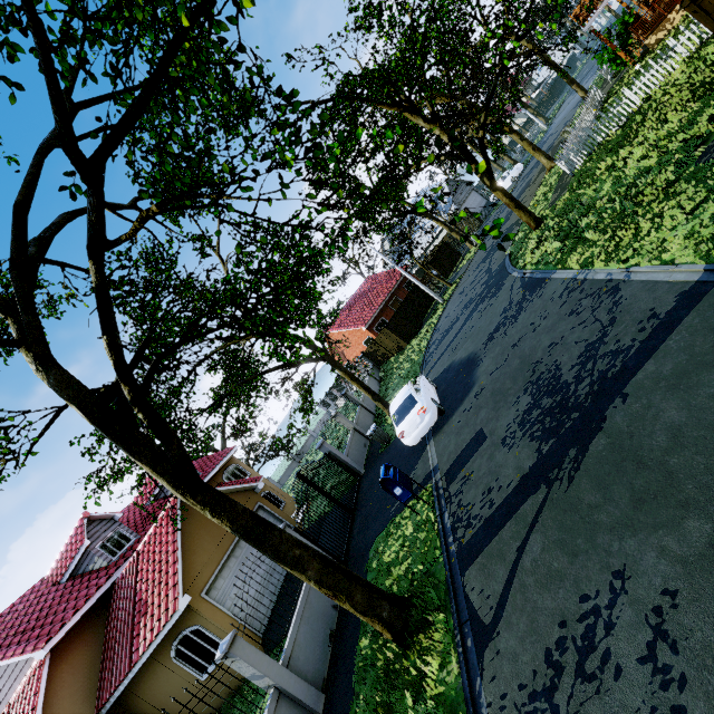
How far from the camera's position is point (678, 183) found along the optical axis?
8555 mm

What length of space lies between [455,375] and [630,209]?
746 centimetres

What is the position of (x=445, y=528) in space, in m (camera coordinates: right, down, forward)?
(2.00, 3.86, 8.05)

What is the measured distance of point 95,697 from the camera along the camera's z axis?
42.7ft

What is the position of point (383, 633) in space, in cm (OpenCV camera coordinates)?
(50, 531, 686)

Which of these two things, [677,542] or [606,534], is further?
[606,534]

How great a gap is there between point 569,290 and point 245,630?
15.0m

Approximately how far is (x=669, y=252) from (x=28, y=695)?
23.1 metres

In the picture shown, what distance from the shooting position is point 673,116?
10586 millimetres

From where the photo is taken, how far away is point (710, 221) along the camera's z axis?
22.2 ft

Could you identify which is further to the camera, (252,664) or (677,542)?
(252,664)

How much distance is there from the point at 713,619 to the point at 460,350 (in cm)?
1299

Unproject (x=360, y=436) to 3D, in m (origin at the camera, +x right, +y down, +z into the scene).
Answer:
(0.21, 4.39, 19.66)

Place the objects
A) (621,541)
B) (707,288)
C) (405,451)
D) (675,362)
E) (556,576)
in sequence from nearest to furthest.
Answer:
(621,541) → (556,576) → (675,362) → (707,288) → (405,451)

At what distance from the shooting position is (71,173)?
4711mm

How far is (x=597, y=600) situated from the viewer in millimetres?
4242

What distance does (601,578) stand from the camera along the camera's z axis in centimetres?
436

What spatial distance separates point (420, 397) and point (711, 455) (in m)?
8.62

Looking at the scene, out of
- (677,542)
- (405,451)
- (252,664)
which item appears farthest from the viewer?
(405,451)

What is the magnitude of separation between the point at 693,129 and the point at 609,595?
1159cm

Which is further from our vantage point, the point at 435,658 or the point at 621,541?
the point at 435,658

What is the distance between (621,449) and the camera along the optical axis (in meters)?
5.29

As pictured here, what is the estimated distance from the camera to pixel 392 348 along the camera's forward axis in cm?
3112
